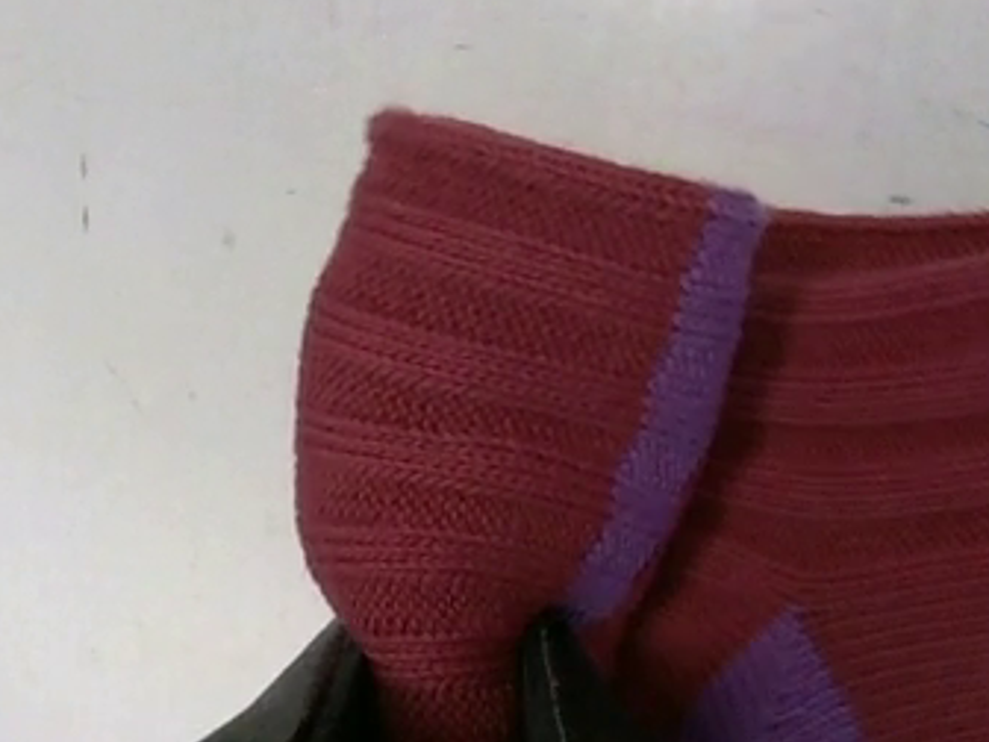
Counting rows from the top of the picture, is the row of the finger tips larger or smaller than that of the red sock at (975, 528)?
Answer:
Larger.
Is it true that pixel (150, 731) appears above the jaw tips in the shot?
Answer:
Nope.
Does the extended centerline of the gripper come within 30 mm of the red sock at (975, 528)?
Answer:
Nope.
